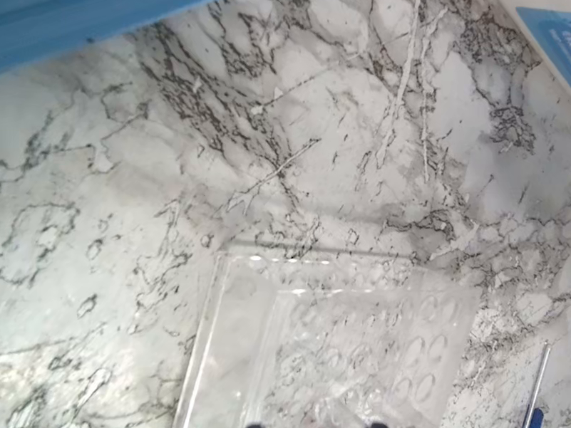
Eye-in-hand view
distance from pixel (186, 323) to pixel (348, 14) in centimetres?

12.4 cm

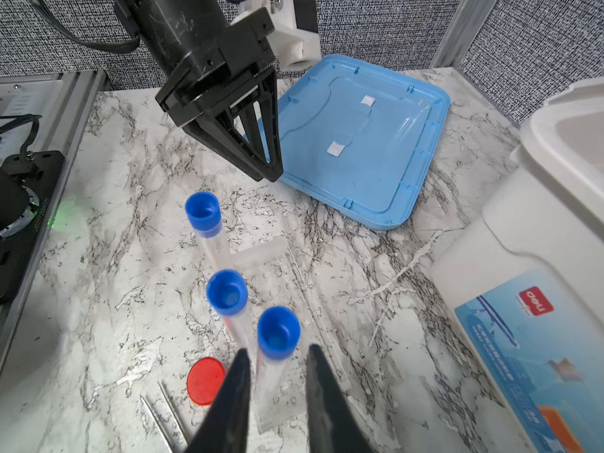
distance from pixel (17, 15) to pixel (416, 205) in centimetres?

66.3 cm

